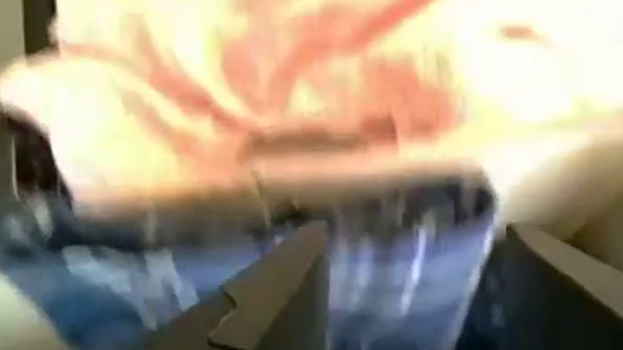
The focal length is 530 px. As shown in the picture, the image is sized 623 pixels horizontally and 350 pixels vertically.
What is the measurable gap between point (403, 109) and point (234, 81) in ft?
0.358

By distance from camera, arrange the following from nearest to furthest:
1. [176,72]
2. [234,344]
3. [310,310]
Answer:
[234,344], [310,310], [176,72]

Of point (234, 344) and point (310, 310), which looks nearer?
point (234, 344)

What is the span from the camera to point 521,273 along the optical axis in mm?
98

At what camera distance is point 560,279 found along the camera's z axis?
0.081 metres

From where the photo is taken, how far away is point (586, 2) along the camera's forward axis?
38.9 cm

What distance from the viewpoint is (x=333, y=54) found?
33.0cm

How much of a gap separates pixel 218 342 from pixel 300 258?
0.085ft

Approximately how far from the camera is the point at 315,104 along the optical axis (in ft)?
1.075

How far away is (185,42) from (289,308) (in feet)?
1.010

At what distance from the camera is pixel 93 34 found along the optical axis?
39.5 centimetres

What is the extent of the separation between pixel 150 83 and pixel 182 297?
0.719 ft

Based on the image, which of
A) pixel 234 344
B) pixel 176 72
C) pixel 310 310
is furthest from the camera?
pixel 176 72

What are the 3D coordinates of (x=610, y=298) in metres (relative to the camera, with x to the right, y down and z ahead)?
(0.041, 0.017, 0.068)

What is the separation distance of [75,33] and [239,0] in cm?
13.6

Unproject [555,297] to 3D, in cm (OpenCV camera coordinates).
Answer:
(4.0, 2.0, 8.3)

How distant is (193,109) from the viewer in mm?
353

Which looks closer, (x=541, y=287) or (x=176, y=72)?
(x=541, y=287)

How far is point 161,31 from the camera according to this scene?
35.8cm

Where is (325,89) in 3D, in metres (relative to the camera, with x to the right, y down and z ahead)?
(0.009, -0.053, 0.327)

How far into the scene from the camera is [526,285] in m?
0.095

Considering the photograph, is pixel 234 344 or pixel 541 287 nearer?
pixel 234 344

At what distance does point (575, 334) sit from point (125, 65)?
13.81 inches
